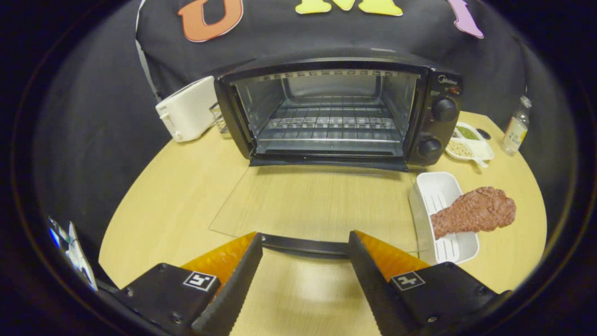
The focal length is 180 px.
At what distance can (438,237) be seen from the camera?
167 mm

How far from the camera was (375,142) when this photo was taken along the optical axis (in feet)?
0.907

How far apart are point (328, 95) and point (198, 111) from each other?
38.2 cm

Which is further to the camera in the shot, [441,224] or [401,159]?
[401,159]

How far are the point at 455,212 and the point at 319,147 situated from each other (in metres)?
0.246

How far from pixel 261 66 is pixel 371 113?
0.820 feet

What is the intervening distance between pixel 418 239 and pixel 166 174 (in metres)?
0.554

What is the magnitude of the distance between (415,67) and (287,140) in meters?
0.245

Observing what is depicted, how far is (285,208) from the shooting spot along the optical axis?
0.871ft

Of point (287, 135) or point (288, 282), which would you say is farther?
point (287, 135)

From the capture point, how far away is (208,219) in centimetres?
26.8

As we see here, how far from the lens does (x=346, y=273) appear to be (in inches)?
7.00

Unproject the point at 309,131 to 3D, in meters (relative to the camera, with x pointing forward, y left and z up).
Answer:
(0.331, -0.020, 0.079)

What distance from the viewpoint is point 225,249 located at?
0.111m

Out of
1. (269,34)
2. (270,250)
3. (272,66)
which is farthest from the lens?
(269,34)

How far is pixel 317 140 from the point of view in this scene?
0.993ft

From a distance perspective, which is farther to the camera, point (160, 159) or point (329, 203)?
point (160, 159)

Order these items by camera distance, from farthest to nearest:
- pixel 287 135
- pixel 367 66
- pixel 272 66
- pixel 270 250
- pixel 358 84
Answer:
pixel 358 84 → pixel 287 135 → pixel 270 250 → pixel 272 66 → pixel 367 66

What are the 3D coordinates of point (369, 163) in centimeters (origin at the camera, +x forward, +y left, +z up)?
(26.9, -11.1, 0.7)

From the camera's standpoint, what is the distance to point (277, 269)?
0.639 ft

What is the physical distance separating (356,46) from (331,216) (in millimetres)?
561

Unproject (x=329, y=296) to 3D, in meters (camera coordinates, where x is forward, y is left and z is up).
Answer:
(0.157, -0.034, -0.174)

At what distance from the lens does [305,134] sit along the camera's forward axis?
0.325m
